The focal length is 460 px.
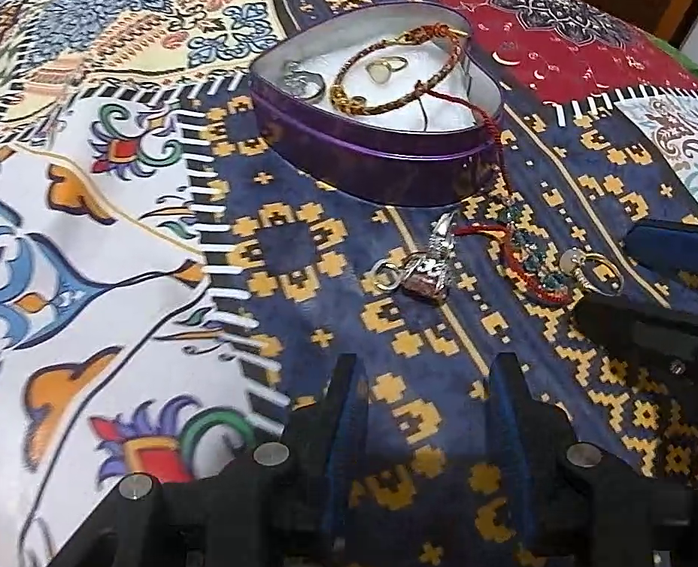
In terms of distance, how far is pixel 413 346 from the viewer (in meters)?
0.14

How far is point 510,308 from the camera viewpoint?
0.466 ft

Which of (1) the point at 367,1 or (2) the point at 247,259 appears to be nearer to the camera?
(2) the point at 247,259

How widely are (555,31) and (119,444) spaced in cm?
28.3

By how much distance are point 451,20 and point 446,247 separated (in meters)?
0.11

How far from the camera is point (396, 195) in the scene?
161 mm

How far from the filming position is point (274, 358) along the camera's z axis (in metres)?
0.13

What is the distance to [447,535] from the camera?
0.10m

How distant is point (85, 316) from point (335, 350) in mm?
80

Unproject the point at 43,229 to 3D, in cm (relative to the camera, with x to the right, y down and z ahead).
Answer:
(-11.1, -1.6, 13.8)

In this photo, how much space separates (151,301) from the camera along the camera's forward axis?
0.443ft

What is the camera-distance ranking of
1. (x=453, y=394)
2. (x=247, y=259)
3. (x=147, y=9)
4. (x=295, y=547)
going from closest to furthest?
(x=295, y=547), (x=453, y=394), (x=247, y=259), (x=147, y=9)

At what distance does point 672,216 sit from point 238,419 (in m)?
0.17

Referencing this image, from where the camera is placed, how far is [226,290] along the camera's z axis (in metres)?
0.15

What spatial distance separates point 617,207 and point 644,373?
0.07 m

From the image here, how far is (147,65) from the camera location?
0.20 m

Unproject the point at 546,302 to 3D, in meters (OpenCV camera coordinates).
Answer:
(0.064, 0.007, 0.141)

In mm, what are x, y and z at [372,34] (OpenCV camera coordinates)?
(7, -111, 185)

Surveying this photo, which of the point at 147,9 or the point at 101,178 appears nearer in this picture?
the point at 101,178

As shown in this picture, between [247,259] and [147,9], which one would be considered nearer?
[247,259]

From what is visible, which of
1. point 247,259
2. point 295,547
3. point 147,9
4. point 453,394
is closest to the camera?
point 295,547

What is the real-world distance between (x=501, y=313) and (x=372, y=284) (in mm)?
43

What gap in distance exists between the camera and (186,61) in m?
0.21
